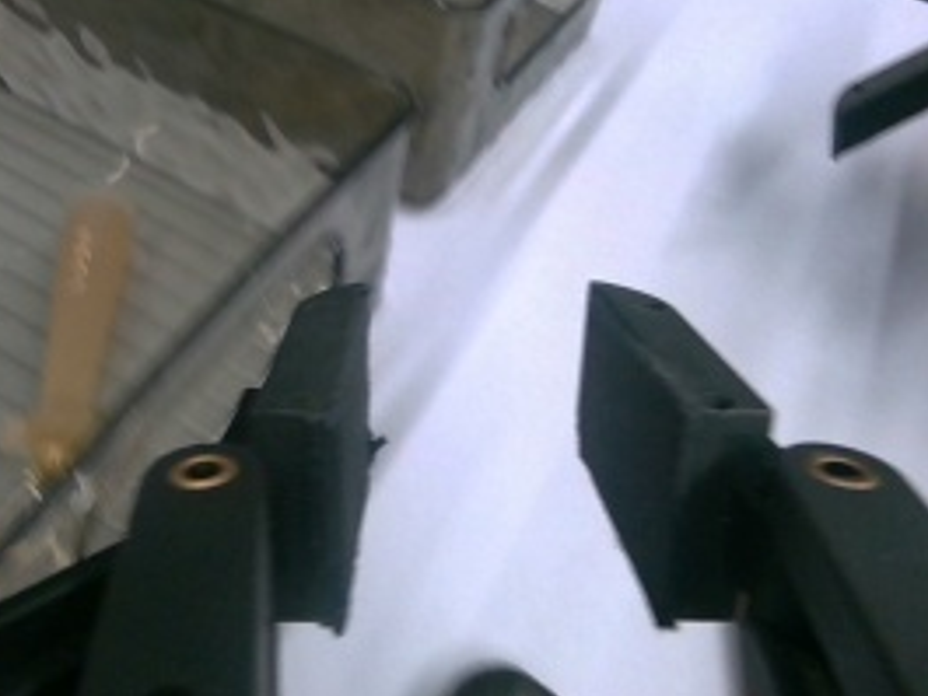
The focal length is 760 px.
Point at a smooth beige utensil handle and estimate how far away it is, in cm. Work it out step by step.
Location: (92, 271)
Endpoints: (51, 333), (109, 344)
Apparent span = sqrt((109 - 51)**2 + (344 - 333)**2) = 59 px
Real span ~ 1.6 cm
Distance from the camera = focal length * real span / apparent span = 760 * 1.6 / 59 = 20.6 cm
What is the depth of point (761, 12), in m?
0.37
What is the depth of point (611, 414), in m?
0.09
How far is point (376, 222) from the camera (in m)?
0.19
